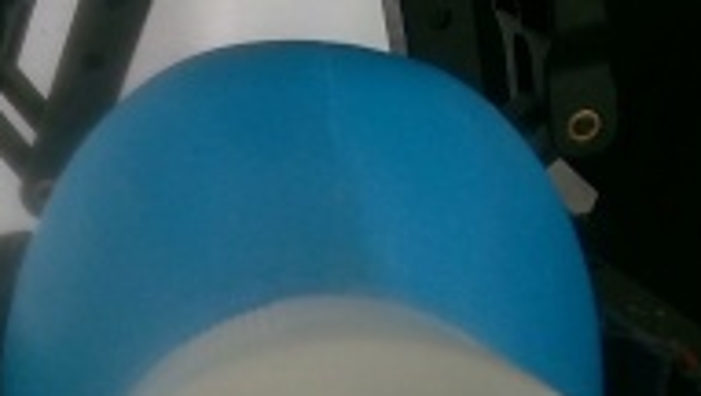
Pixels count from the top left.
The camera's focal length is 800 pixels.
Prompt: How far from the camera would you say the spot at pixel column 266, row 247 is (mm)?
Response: I'd say 71 mm.

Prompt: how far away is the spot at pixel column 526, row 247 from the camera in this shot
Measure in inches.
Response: I'd estimate 3.3 in.

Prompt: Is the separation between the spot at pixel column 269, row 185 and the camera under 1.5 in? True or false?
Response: False.

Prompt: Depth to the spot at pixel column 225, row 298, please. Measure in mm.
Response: Around 68 mm.

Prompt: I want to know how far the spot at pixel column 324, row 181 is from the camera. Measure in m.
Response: Around 0.076 m.

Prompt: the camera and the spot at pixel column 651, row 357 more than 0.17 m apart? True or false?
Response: False.

